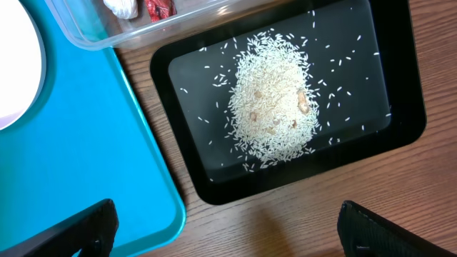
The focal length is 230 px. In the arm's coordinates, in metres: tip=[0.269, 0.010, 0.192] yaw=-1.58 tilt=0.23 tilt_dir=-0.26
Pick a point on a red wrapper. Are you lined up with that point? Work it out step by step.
Red wrapper: pixel (161, 11)
Spot straight below the gripper: (218, 122)
Offset right in the image ≈ -0.062 m
Offset up in the image ≈ 0.124 m
Image right, in the arm's axes = (cos(yaw), sin(yaw)) = (cos(-1.58), sin(-1.58)) = (-0.009, -1.000)
Image up, in the arm's axes = (-sin(yaw), cos(yaw)) = (1.000, -0.009)
Move = offset right × image right + offset up × image up = -0.062 × (-0.009, -1.000) + 0.124 × (1.000, -0.009) = (0.125, 0.061) m
New position = tip + move = (0.269, 0.010) + (0.125, 0.061) = (0.394, 0.071) m
Length of the move = √(0.125² + 0.061²) = 0.139 m
Lined up (within 0.02 m)? 0.139 ≥ 0.02, so no
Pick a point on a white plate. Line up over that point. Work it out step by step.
White plate: pixel (23, 59)
Spot straight below the gripper: (218, 122)
Offset right in the image ≈ -0.223 m
Offset up in the image ≈ 0.075 m
Image right, in the arm's axes = (cos(yaw), sin(yaw)) = (cos(-1.58), sin(-1.58)) = (-0.009, -1.000)
Image up, in the arm's axes = (-sin(yaw), cos(yaw)) = (1.000, -0.009)
Move = offset right × image right + offset up × image up = -0.223 × (-0.009, -1.000) + 0.075 × (1.000, -0.009) = (0.077, 0.222) m
New position = tip + move = (0.269, 0.010) + (0.077, 0.222) = (0.346, 0.232) m
Length of the move = √(0.077² + 0.222²) = 0.235 m
Lined up before the move (within 0.02 m)? 0.235 ≥ 0.02, so no
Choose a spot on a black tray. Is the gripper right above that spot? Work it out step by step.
Black tray: pixel (386, 95)
Spot straight below the gripper: (218, 122)
Offset right in the image ≈ 0.210 m
Offset up in the image ≈ 0.035 m
Image right, in the arm's axes = (cos(yaw), sin(yaw)) = (cos(-1.58), sin(-1.58)) = (-0.009, -1.000)
Image up, in the arm's axes = (-sin(yaw), cos(yaw)) = (1.000, -0.009)
Move = offset right × image right + offset up × image up = 0.210 × (-0.009, -1.000) + 0.035 × (1.000, -0.009) = (0.033, -0.210) m
New position = tip + move = (0.269, 0.010) + (0.033, -0.210) = (0.302, -0.200) m
Length of the move = √(0.033² + (-0.210)²) = 0.213 m
Lined up (within 0.02 m)? 0.213 ≥ 0.02, so no
